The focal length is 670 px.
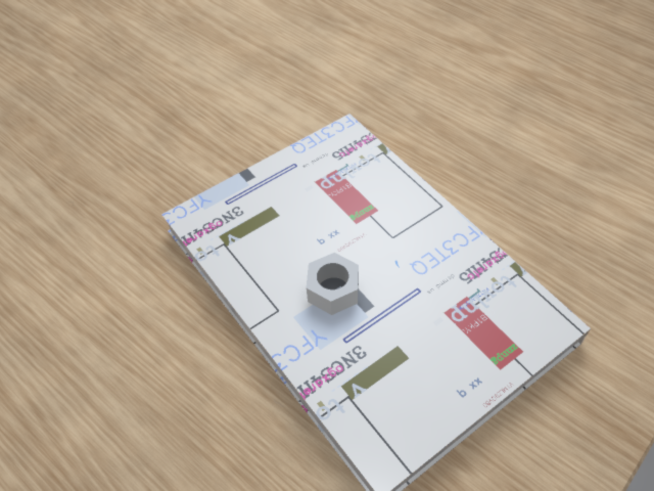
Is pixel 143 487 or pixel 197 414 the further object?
pixel 197 414

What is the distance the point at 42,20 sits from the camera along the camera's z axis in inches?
25.59

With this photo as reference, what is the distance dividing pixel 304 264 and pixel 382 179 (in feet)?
0.306

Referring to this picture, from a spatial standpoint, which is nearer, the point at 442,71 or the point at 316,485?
the point at 316,485

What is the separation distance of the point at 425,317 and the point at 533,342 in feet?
0.222

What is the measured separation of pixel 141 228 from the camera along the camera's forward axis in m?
0.494

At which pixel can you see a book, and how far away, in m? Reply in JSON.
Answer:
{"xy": [410, 317], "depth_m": 0.418}

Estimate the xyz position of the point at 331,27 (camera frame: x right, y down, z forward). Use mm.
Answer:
(4, -207, 630)

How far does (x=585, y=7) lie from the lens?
63.6cm

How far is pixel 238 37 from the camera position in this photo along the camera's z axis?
0.625 metres

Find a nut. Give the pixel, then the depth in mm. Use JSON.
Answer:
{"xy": [331, 270], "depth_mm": 431}

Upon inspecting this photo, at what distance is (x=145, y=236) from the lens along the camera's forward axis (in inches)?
19.27

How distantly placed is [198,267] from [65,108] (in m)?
0.214

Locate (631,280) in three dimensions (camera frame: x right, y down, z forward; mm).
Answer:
(209, 24, 451)

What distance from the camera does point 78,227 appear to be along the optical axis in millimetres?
497

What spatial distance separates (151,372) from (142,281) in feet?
0.234

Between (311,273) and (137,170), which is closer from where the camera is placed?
(311,273)

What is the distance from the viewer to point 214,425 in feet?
1.321

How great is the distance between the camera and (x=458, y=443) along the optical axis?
0.388 m
